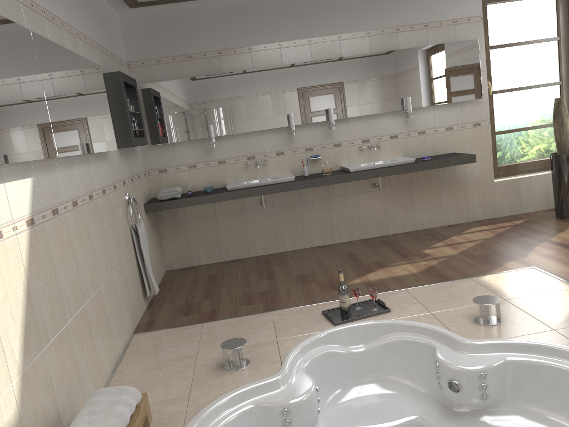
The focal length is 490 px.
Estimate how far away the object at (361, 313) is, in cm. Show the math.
Endpoints: (328, 319), (385, 306)
Real span ≈ 39.7 cm
Span in pixels = √((385 − 328)² + (319 − 306)²) = 58 px
Depth = focal length × real span ÷ span in pixels = 490 × 39.7 ÷ 58 = 335.4 cm
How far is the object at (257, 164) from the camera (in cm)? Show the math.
Endpoints: (245, 165), (268, 162)
Real span ≈ 23.7 cm
Span in pixels = √((268 − 245)² + (165 − 162)²) = 23 px
Depth = focal length × real span ÷ span in pixels = 490 × 23.7 ÷ 23 = 504.9 cm
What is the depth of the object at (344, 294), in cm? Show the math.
Endpoints: (340, 270), (346, 318)
Real span ≈ 31.7 cm
Span in pixels = √((346 − 340)² + (318 − 270)²) = 48 px
Depth = focal length × real span ÷ span in pixels = 490 × 31.7 ÷ 48 = 323.6 cm
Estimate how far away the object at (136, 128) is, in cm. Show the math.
Endpoints: (134, 117), (138, 137)
Real span ≈ 18.1 cm
Span in pixels = √((138 − 134)² + (137 − 117)²) = 20 px
Depth = focal length × real span ÷ span in pixels = 490 × 18.1 ÷ 20 = 443.4 cm
